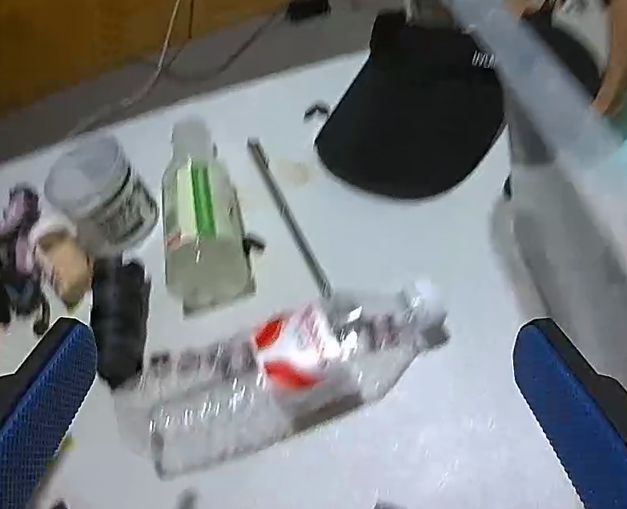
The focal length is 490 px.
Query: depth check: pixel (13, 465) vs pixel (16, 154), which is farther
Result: pixel (16, 154)
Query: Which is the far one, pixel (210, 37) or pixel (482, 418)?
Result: pixel (210, 37)
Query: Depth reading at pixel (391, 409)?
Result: about 31.8 cm
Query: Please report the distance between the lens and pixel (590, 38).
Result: about 16.0 cm
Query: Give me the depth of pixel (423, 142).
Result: about 40.2 cm
